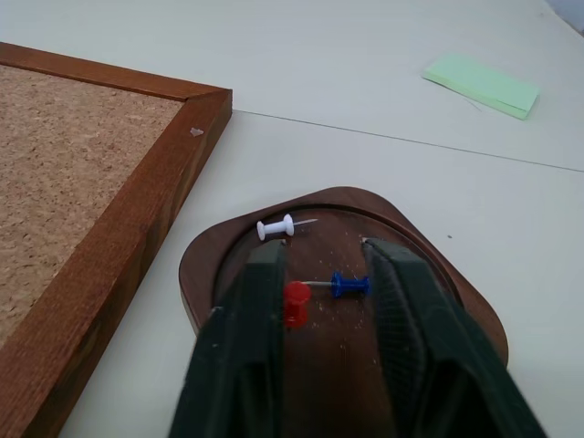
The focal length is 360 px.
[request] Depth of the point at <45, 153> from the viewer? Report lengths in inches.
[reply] Depth: 5.5 in.
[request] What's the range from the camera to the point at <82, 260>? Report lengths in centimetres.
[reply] About 10.8 cm from the camera.
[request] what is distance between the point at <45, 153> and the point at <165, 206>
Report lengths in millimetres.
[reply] Looks like 57 mm.
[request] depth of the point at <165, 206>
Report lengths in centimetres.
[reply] About 12.9 cm from the camera.
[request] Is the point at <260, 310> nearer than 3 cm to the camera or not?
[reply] No.
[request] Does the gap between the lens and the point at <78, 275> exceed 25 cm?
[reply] No.
